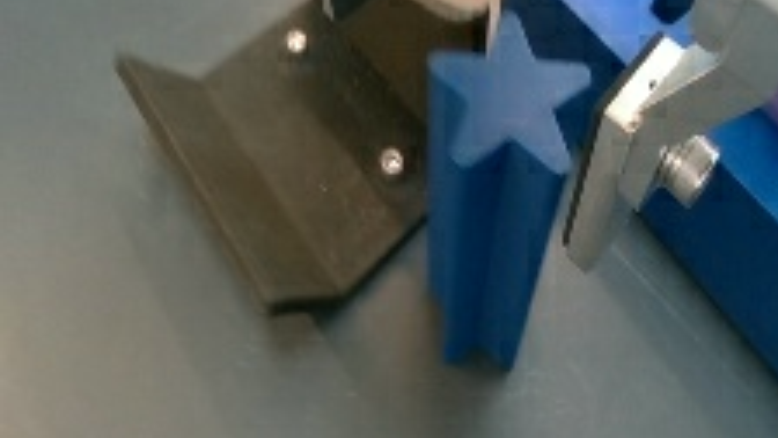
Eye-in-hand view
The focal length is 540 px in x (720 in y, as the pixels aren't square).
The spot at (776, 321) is 2.0 cm above the table.
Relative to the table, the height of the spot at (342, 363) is 0.0 cm.
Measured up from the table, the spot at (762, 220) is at 4.5 cm.
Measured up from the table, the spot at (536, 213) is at 8.3 cm.
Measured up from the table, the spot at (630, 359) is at 0.0 cm.
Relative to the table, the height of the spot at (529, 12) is 3.3 cm.
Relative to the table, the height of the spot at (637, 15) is 4.9 cm.
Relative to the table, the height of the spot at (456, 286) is 4.8 cm.
